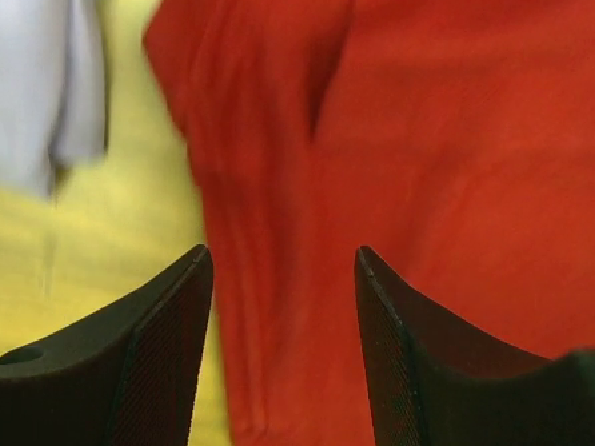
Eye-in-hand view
Next: the crimson t-shirt at [512, 106] or the spot at pixel [132, 359], which is closer to the camera? Answer in a sentence.
Of the crimson t-shirt at [512, 106] and the spot at pixel [132, 359], the one in front from the camera's view is the spot at pixel [132, 359].
Identify whichever of the spot at pixel [458, 15] and the spot at pixel [562, 184] lies farther from the camera. Answer in a sentence.
Seen from the camera, of the spot at pixel [458, 15] and the spot at pixel [562, 184] the further one is the spot at pixel [562, 184].
Camera distance of the spot at pixel [571, 199]? Use centimeters. Answer in a sentence.
The z-distance from the camera to the spot at pixel [571, 199] is 20.9 cm.
How far off is the spot at pixel [368, 154] from whoever took this picture? Use centimeters. Answer in a sentence.
The picture puts the spot at pixel [368, 154] at a depth of 19.6 cm.
Need depth of the spot at pixel [320, 192] from the camera. Use centimeters. Answer in a sentence.
The spot at pixel [320, 192] sits 20.0 cm from the camera.
Estimate the camera's range to the spot at pixel [396, 166]. Use centimeters. Answer in a sentence.
The distance between the lens and the spot at pixel [396, 166] is 19.8 cm.
